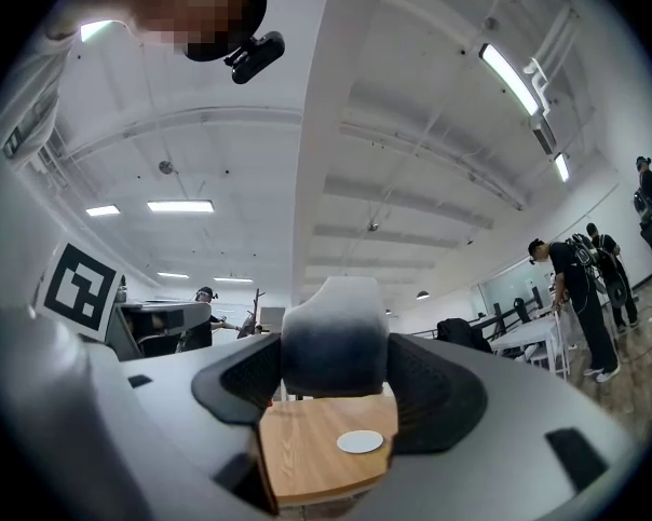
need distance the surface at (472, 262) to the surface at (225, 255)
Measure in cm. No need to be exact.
About 880 centimeters apart.

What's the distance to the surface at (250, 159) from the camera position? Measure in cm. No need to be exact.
Roughly 232 centimeters from the viewpoint.

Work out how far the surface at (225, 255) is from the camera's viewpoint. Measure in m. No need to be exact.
About 4.95 meters from the camera.

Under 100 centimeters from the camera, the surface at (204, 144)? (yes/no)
no

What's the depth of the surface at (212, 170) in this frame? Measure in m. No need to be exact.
The surface at (212, 170) sits about 2.38 meters away.

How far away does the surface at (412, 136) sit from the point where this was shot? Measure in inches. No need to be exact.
70 inches, roughly.

